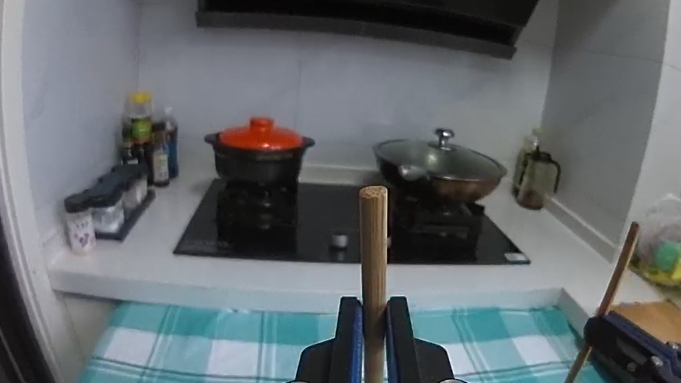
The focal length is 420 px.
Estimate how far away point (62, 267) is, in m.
0.612
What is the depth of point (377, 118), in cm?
119.4
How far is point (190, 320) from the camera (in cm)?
63.8
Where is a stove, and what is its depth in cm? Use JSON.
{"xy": [303, 221], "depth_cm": 92.5}
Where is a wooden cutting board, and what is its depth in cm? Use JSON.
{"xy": [661, 318], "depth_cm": 64.4}
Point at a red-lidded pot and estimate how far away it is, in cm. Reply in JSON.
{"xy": [263, 155], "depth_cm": 83.0}
